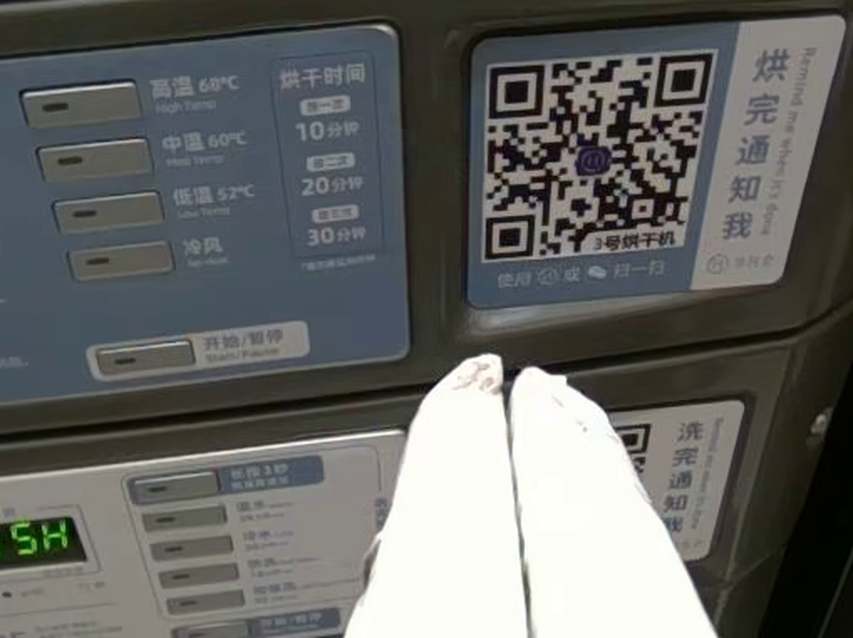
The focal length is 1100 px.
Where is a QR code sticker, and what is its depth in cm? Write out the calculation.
Pixel: (594, 118)
Edges: (482, 161), (700, 152)
Size in pixels = sqrt((700 - 482)^2 + (161 - 152)^2) = 218 px
Real size: about 6.4 cm
Distance from the camera = focal length * real size / size in pixels = 1100 * 6.4 / 218 = 32.3 cm
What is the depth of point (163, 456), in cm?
36.3
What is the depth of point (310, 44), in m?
0.27
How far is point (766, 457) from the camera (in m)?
0.42
